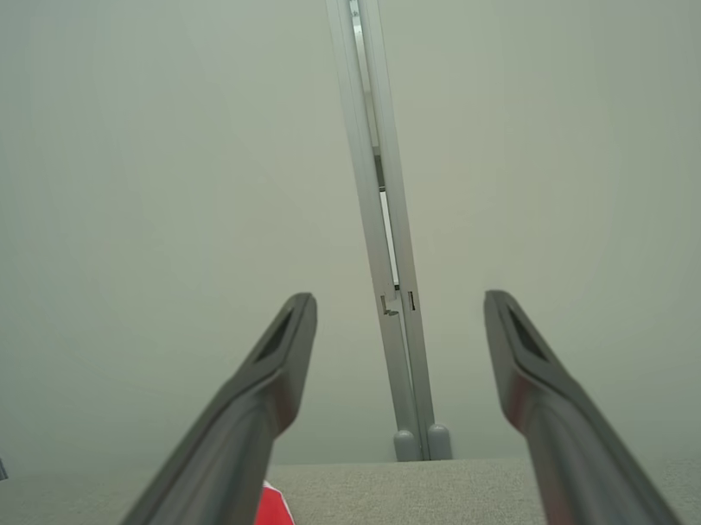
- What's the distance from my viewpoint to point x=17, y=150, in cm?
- 78.1 cm
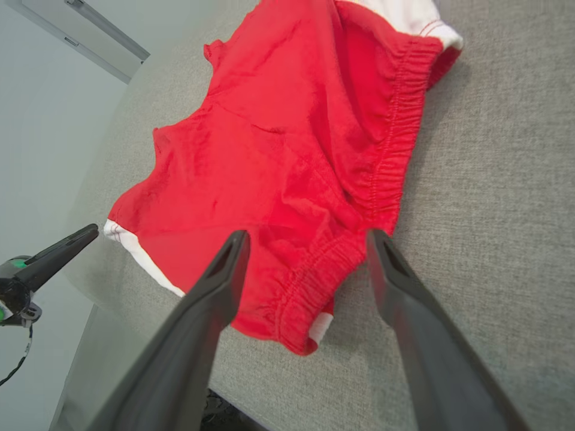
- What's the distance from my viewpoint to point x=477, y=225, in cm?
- 13.1 cm
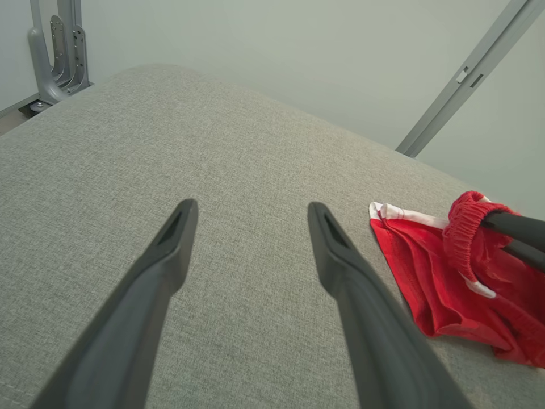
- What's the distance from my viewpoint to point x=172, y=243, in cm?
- 8.2 cm
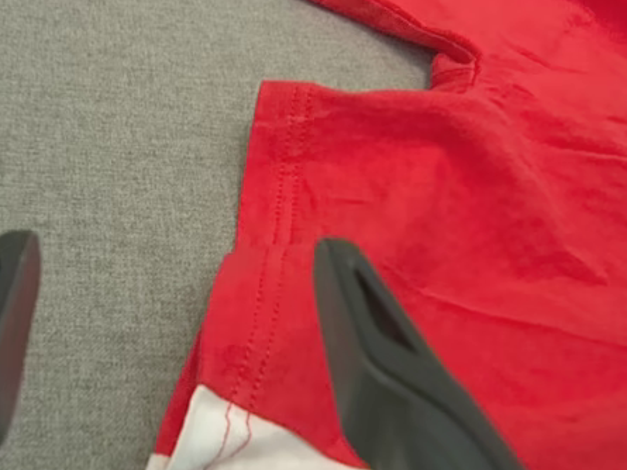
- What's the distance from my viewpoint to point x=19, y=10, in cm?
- 23.0 cm
